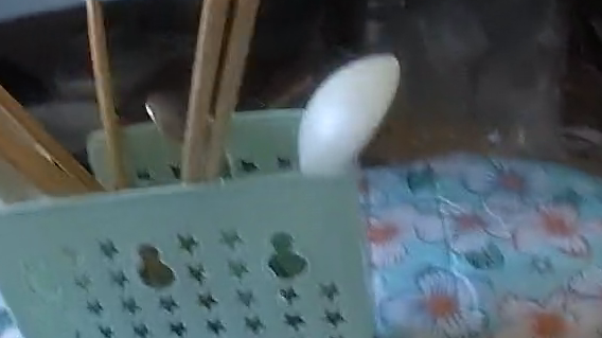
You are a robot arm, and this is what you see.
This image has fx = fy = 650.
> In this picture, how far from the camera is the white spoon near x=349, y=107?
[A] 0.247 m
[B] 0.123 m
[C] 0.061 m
[A] 0.247 m
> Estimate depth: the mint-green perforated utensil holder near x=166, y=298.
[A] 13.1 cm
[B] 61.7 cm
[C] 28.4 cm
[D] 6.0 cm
[C] 28.4 cm
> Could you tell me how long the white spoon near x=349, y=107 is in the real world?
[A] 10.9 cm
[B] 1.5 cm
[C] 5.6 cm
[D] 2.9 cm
[C] 5.6 cm
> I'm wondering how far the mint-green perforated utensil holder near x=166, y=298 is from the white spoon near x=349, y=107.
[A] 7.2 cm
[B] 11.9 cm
[B] 11.9 cm
